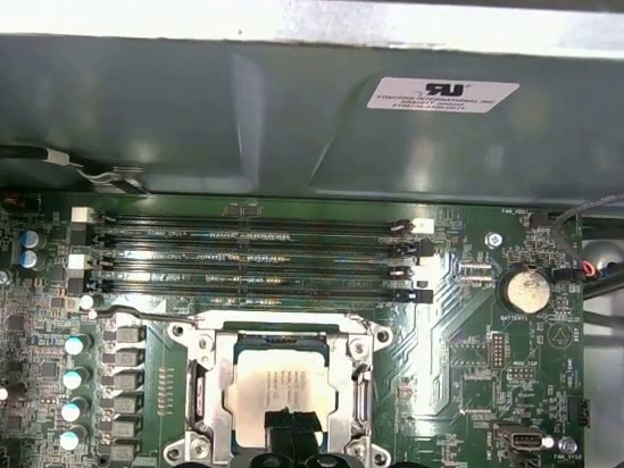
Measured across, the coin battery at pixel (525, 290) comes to 2.3 cm.
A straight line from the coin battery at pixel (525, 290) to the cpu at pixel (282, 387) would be 12.1 cm long.
